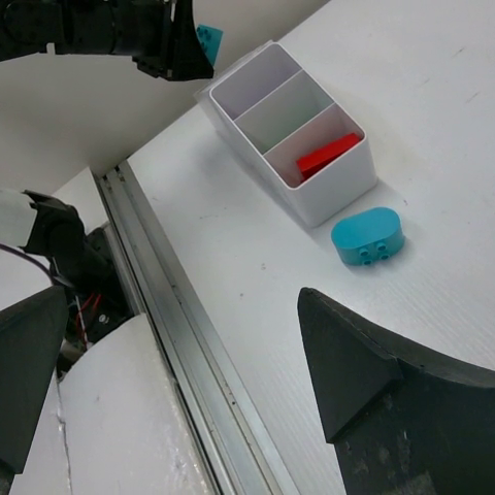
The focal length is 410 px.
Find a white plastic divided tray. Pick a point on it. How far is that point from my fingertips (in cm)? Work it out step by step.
Where the fingertips would meet: at (180, 296), depth: about 14.9 cm
White plastic divided tray: at (266, 105), depth: about 43.9 cm
Forward = object depth - fingertip depth = 43.9 - 14.9 = 29.0 cm
Right of the fingertips: about 8.2 cm
Down from the fingertips: about -17.0 cm
Total distance = sqrt(forward^2 + right^2 + down^2) = sqrt(29.0^2 + 8.2^2 + (-17.0)^2) = 34.6 cm
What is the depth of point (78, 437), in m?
0.451
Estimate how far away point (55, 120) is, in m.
0.713
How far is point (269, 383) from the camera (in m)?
0.379
